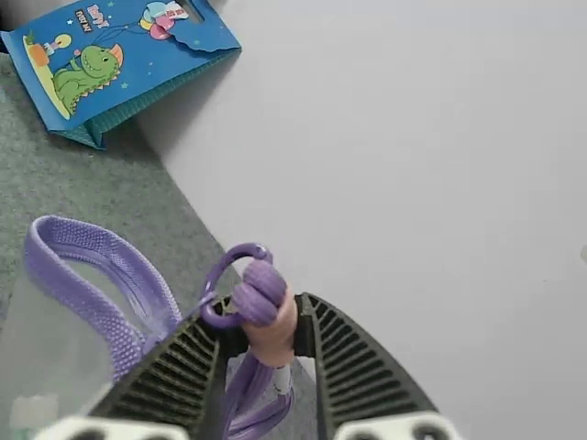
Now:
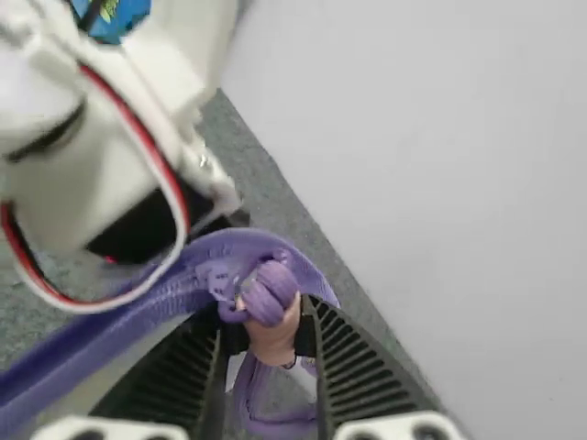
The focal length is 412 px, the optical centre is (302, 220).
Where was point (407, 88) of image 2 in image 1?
[339, 185]
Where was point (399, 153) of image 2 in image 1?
[335, 241]
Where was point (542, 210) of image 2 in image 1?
[458, 291]
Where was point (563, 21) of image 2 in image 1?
[460, 137]
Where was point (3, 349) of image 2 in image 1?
out of view
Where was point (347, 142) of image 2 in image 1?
[289, 230]
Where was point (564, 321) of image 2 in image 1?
[487, 393]
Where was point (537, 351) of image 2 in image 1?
[467, 425]
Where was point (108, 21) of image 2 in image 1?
[67, 120]
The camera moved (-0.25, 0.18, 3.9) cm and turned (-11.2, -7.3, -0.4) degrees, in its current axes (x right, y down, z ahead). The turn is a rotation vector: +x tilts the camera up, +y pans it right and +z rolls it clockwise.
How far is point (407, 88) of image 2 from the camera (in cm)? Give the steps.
In image 1: (339, 185)
Lens distortion: small
With the camera's turn undone = (339, 185) rotated by (11.2, 7.3, 0.4) degrees = (396, 100)
Shift in y = 100 - 88 = 12 px
Pixels from centre = 100 - 220 = -120 px
Depth = (focal length · move down - pixels from centre · move ahead) / shift = (412 · 0.18 - (-120) · 3.9) / 12 = (74.16 - (-468)) / 12 = 542.16 / 12 = 45.2 cm
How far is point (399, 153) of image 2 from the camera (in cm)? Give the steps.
In image 1: (335, 241)
Lens distortion: small
With the camera's turn undone = (335, 241) rotated by (11.2, 7.3, 0.4) degrees = (390, 160)
Shift in x = 390 - 399 = -9 px, too small to triangulate
Depth ≈ 47.1 cm
